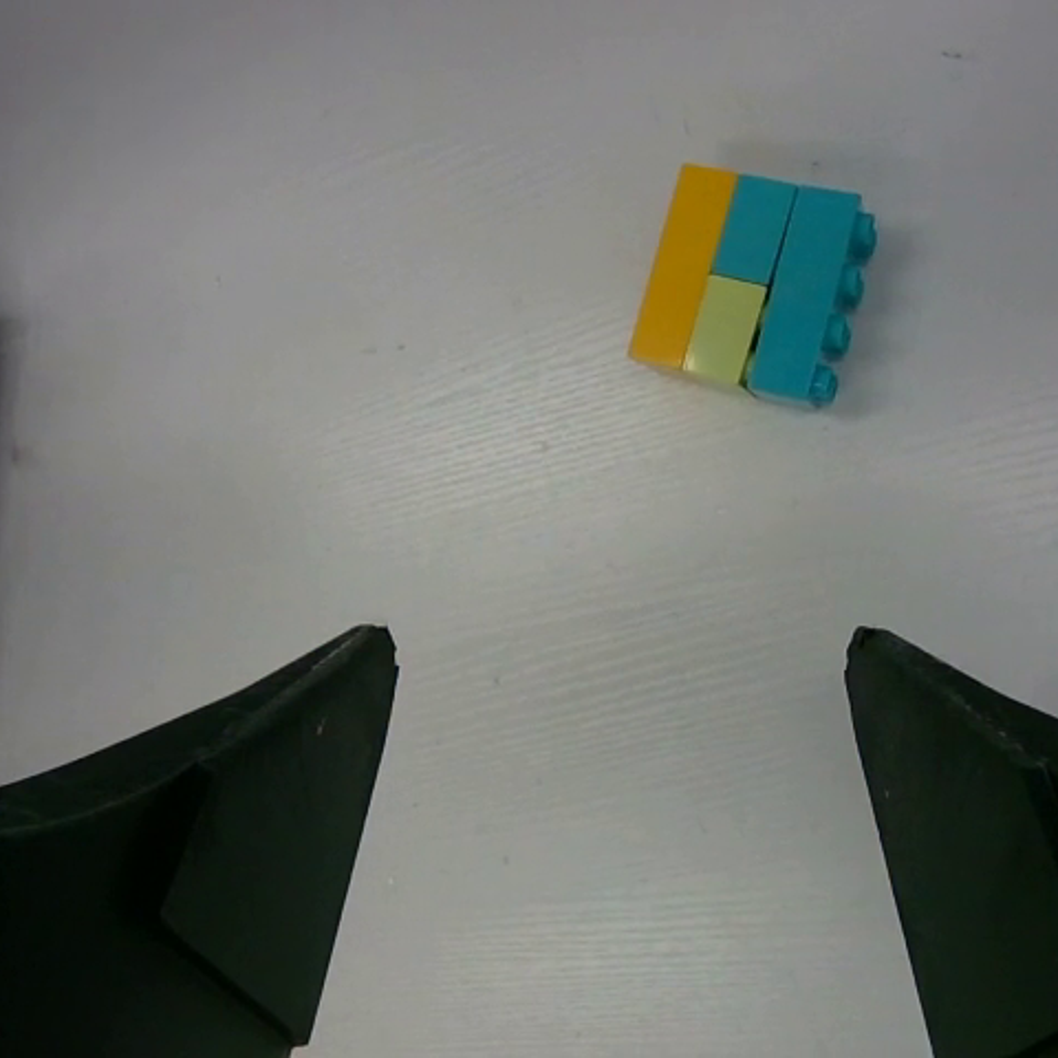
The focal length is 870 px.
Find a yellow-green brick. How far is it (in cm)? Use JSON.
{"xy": [728, 314], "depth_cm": 26.7}
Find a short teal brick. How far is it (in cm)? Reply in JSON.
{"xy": [759, 214], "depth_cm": 26.4}
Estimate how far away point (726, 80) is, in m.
0.298
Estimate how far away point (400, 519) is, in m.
0.342
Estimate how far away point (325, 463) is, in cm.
35.4
